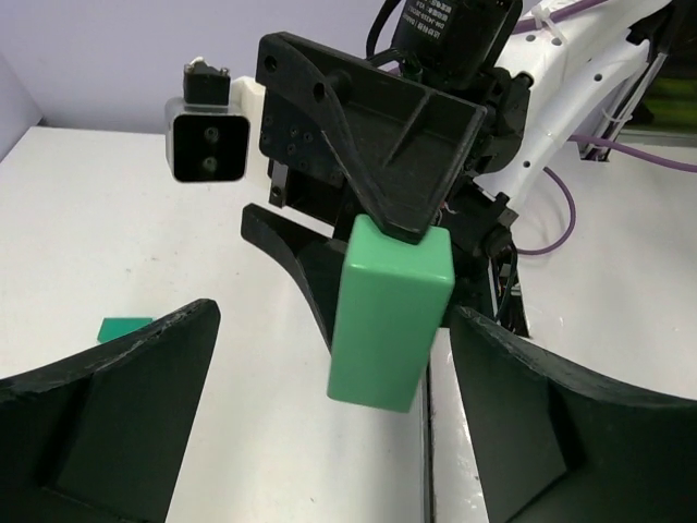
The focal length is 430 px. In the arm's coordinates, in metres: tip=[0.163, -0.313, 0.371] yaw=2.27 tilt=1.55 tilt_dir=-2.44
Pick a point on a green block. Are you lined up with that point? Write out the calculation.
Green block: at (398, 283)
Spot straight below the gripper: (343, 500)
Gap right in the picture: about 0.020 m
Gap up in the picture: about -0.008 m, after correcting for the viewing angle (in raw pixels, the point is above the landing spot)
Picture right, in the arm's axes = (cos(yaw), sin(yaw)) = (cos(2.27), sin(2.27)) = (-0.644, 0.765)
Picture up, in the arm's axes = (-sin(yaw), cos(yaw)) = (-0.765, -0.644)
Move = gap right * picture right + gap up * picture up = 0.020 * (-0.644, 0.765) + (-0.008) * (-0.765, -0.644) = (-0.007, 0.020) m
Goal = tip + move = (0.163, -0.313) + (-0.007, 0.020) = (0.156, -0.293) m
Distance to move = sqrt((-0.007)^2 + 0.020^2) = 0.021 m
Lined up (within 0.02 m)? 0.021 >= 0.02, so no
